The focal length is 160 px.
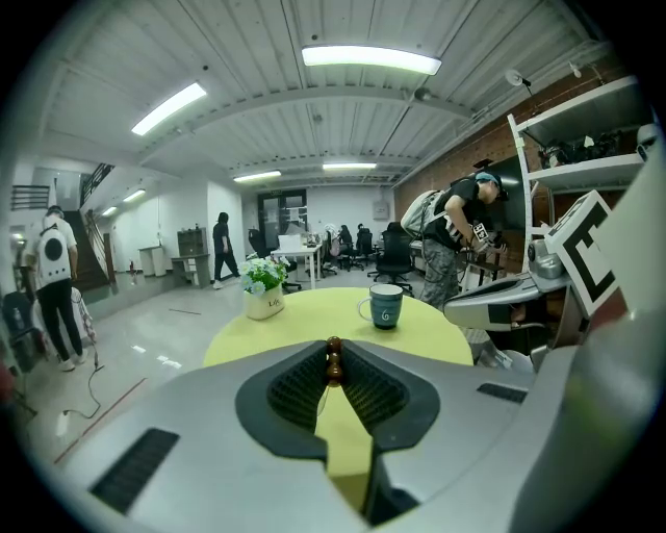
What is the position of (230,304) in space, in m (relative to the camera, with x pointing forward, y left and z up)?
(2.313, 1.647, -0.660)

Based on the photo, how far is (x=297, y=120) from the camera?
2.115 metres

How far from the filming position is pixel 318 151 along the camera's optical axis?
3299 mm

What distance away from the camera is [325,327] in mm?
383

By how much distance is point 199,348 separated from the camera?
1.254 metres

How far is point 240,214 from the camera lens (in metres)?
4.321

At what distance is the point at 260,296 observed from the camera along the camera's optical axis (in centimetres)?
41.9

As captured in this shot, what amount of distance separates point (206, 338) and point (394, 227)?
3121mm

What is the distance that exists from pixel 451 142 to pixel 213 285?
5.578m

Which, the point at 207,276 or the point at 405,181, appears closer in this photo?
the point at 207,276

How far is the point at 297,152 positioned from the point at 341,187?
78.36 inches

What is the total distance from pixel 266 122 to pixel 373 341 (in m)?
3.328

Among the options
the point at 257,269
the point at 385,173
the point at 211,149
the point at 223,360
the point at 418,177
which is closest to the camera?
the point at 223,360

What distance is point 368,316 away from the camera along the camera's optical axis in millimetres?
413

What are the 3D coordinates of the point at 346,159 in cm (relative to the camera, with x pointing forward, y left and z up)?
(352.6, -38.8, 262.9)

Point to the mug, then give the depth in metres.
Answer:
(385,308), 0.334 metres

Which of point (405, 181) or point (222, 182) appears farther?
point (405, 181)

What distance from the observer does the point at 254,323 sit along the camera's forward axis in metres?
0.407
